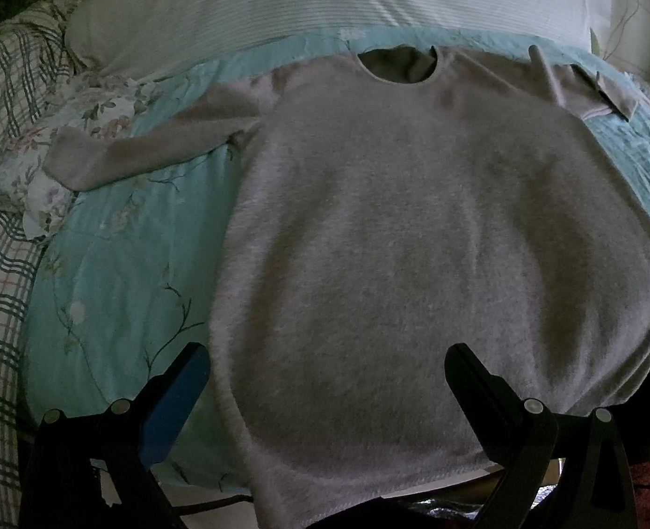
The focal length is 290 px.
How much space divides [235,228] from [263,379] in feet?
0.379

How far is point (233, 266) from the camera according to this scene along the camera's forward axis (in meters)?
0.184

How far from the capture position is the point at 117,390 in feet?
0.622

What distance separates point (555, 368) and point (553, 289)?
0.054 meters

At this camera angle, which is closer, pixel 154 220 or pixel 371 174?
pixel 371 174

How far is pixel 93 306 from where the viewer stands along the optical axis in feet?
0.804

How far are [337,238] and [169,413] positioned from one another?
0.151 metres

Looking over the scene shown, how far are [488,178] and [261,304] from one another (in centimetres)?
21.0

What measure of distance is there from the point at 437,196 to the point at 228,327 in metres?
0.175

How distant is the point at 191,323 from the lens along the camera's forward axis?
0.705 feet

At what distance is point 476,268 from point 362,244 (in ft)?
0.255

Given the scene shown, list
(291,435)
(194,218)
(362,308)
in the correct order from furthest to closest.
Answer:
1. (194,218)
2. (362,308)
3. (291,435)

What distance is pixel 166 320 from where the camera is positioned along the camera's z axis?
220 mm

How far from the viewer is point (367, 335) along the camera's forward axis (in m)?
0.150

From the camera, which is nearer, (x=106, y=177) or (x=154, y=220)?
(x=154, y=220)

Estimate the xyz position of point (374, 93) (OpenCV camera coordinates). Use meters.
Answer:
(0.064, -0.222, 0.325)

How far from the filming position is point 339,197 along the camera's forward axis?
8.45 inches

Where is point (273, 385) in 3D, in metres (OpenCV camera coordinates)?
(-0.027, 0.063, 0.140)

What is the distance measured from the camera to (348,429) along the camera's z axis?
12.4cm

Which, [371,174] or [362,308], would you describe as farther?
[371,174]

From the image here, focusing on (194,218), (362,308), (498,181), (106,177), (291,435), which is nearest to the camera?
(291,435)

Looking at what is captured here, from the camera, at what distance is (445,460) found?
11.2 centimetres

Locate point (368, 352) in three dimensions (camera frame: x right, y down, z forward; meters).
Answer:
(0.022, 0.046, 0.145)
